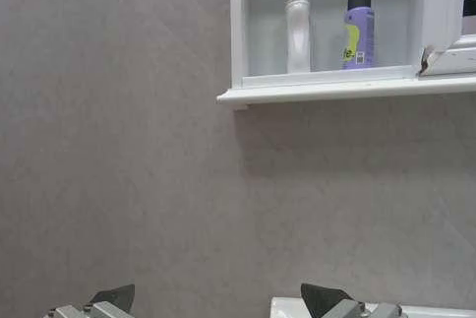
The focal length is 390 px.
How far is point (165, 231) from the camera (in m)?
0.813
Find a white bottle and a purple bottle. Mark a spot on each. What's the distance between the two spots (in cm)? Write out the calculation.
White bottle: pixel (297, 9), depth ≈ 61.0 cm
Purple bottle: pixel (358, 56), depth ≈ 58.7 cm
Offset in the image plane ≈ 12.1 cm
Depth offset = 61.0 - 58.7 = 2.3 cm
Total distance = √(offset in the image plane² + depth offset²) = √(12.1² + 2.3²) = 12.3 cm
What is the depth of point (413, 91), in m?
0.546
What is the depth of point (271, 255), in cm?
75.7
